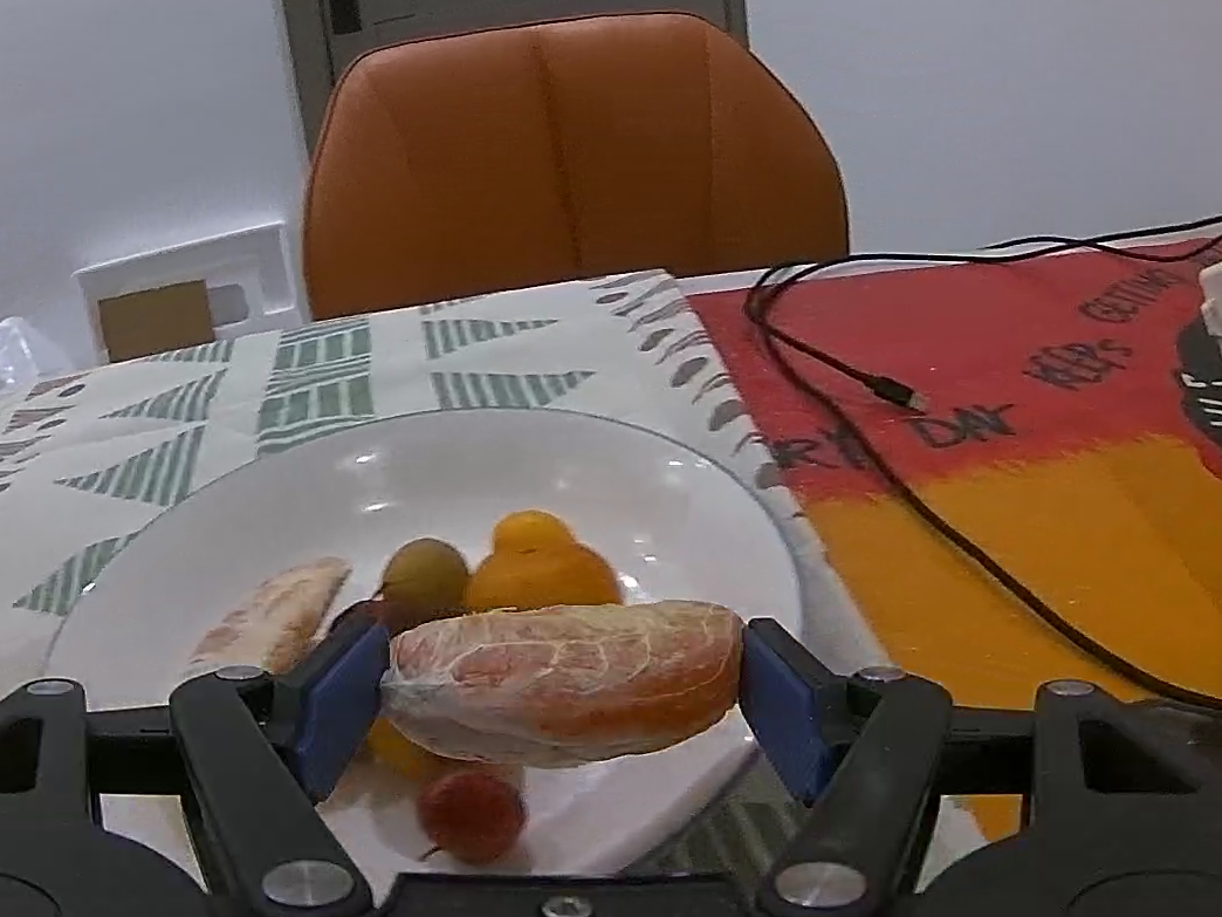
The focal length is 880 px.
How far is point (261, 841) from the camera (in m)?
0.061
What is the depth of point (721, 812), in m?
0.192
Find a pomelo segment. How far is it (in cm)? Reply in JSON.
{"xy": [565, 682], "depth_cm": 12.1}
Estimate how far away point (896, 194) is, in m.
1.184
